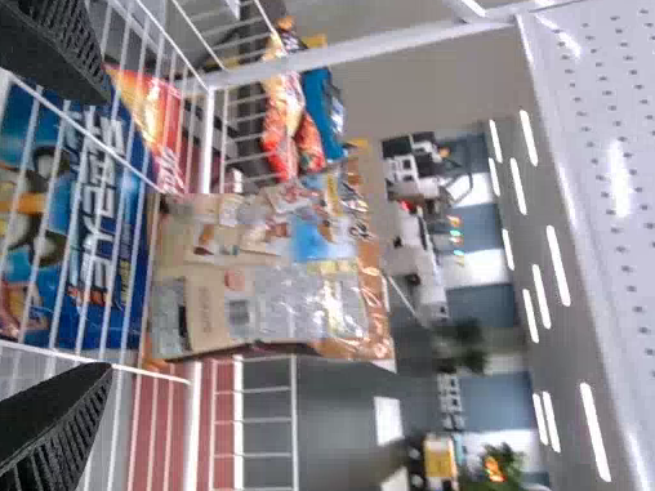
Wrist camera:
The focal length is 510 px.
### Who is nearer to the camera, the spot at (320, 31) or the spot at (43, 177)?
spot at (43, 177)

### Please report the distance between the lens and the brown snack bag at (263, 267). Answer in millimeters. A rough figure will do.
390

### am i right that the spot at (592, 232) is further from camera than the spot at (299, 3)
no

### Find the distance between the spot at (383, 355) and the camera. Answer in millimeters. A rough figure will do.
402

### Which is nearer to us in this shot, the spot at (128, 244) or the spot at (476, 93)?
spot at (128, 244)

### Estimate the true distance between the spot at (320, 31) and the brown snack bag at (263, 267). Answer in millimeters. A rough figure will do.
1806

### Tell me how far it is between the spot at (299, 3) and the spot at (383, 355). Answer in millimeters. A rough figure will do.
1859

